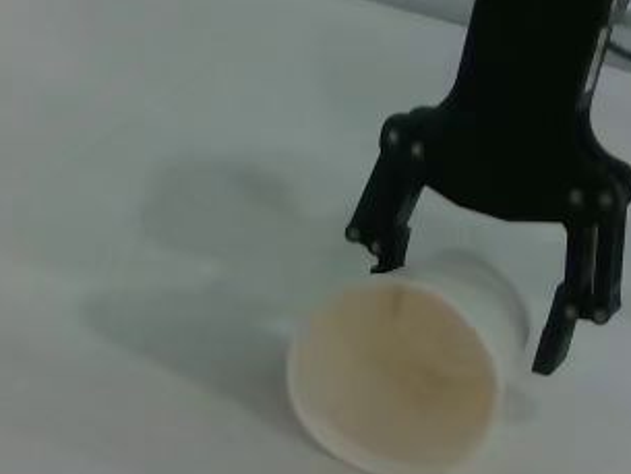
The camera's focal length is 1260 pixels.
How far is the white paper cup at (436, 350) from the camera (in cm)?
44.6
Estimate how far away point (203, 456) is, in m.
0.411
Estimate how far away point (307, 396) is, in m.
0.445
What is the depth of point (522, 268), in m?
0.583
